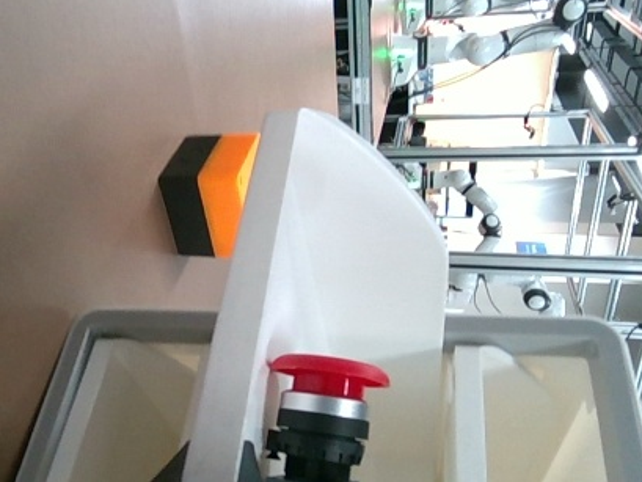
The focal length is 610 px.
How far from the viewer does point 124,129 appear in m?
0.397

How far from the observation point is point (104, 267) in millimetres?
374

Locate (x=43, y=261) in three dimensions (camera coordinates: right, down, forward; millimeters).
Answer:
(-148, 11, 311)

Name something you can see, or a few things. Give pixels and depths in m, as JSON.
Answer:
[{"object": "button", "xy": [327, 399], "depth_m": 0.173}, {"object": "white wall", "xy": [327, 244], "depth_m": 0.247}]

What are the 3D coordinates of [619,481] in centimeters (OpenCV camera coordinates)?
(12.7, 10.3, 27.0)

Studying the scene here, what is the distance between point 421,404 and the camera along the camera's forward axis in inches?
11.26

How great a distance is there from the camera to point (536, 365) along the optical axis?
1.057 feet

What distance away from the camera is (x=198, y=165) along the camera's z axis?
0.460 metres

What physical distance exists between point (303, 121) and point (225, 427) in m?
0.119

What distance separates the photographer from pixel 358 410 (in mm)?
176

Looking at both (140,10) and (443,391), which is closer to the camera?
(443,391)

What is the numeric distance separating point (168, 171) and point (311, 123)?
257mm

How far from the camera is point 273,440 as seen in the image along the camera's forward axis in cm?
17.2

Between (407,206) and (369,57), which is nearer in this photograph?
(407,206)

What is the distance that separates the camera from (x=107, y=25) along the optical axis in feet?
1.221

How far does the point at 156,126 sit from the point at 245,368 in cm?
32.8

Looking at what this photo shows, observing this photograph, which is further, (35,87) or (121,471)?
(121,471)

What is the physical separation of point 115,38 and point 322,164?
0.735 feet
